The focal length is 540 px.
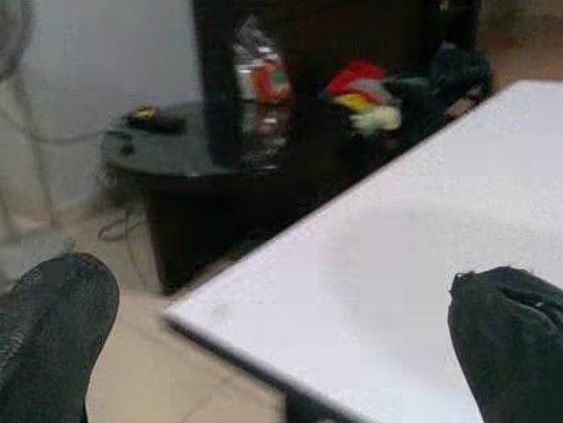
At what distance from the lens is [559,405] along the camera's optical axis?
0.07 m

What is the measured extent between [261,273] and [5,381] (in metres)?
0.33

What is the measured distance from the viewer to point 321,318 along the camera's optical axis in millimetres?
343

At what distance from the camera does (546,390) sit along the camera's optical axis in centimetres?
7.3

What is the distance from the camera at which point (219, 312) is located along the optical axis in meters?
0.35

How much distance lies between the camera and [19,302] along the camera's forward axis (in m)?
0.07

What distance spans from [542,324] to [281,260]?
1.093 feet

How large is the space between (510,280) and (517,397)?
1.8cm

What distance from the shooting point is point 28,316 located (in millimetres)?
69

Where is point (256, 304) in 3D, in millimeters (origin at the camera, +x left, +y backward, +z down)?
(17, -360, 62)

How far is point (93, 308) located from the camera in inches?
3.41

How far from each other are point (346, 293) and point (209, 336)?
9.5 centimetres

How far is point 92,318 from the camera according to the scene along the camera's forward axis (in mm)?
86

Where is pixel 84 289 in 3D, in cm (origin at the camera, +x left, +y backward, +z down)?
(3.1, -8.3, 1.2)

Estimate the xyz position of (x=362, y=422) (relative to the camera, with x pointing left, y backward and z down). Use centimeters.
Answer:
(-4.0, -27.0, 10.5)

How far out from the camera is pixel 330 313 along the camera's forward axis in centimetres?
34.7
